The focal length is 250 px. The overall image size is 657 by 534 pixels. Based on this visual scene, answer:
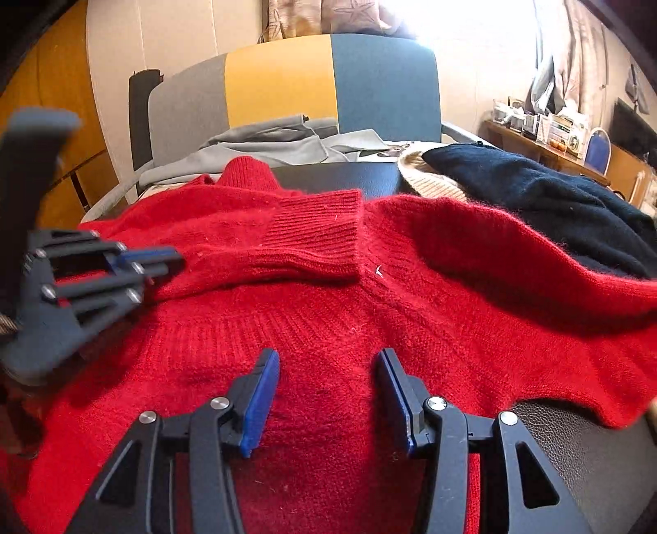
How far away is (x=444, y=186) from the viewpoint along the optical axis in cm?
24.7

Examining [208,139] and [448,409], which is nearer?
[448,409]

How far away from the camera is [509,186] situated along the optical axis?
20.5 centimetres

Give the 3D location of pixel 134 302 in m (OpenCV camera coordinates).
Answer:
(-0.112, 0.009, 0.118)

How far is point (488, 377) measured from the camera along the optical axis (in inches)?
4.03

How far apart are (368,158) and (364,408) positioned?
611 mm

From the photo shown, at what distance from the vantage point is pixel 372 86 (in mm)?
566

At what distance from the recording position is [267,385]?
9.0 centimetres

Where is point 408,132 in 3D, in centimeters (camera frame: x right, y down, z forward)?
(24.6, -46.2, 62.7)

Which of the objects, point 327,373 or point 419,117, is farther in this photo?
point 419,117

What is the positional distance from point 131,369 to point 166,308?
1.98 inches

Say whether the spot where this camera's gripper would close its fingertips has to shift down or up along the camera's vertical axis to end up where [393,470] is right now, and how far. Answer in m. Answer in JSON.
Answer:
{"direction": "down", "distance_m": 0.036}

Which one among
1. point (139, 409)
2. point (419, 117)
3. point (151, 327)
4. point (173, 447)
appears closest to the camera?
point (173, 447)

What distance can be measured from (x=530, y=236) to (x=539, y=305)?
1.95 inches

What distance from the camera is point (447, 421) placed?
6.3 cm

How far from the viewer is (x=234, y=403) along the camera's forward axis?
0.240 ft

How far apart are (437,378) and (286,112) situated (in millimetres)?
839

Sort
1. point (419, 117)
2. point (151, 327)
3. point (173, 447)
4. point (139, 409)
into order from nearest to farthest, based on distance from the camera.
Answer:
1. point (173, 447)
2. point (139, 409)
3. point (151, 327)
4. point (419, 117)

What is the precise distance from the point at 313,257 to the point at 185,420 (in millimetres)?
117

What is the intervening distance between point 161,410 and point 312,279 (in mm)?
115

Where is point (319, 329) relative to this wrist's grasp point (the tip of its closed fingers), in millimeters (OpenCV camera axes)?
(-4, -15, 3)

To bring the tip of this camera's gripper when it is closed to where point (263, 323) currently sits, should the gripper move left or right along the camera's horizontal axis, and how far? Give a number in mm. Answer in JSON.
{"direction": "left", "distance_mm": 36}

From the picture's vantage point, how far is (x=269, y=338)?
0.130 meters

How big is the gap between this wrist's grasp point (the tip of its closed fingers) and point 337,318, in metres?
0.022

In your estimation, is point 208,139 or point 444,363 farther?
point 208,139

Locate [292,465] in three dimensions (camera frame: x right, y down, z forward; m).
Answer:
(-0.013, 0.071, 0.083)

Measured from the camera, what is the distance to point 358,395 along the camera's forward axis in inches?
4.08
